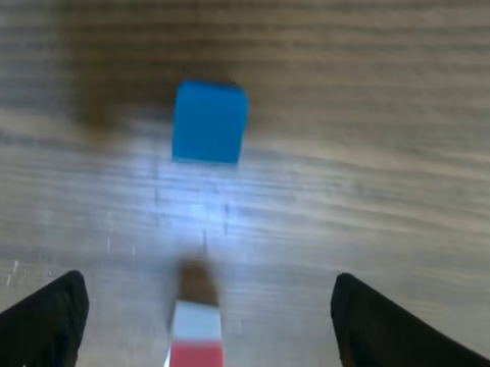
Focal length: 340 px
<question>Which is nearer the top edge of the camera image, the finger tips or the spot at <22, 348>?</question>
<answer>the finger tips</answer>
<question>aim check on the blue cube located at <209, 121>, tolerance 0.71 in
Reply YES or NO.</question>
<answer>NO</answer>
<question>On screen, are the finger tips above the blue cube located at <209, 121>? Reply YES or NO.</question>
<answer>NO</answer>
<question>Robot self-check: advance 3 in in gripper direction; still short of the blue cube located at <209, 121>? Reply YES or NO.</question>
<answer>NO</answer>
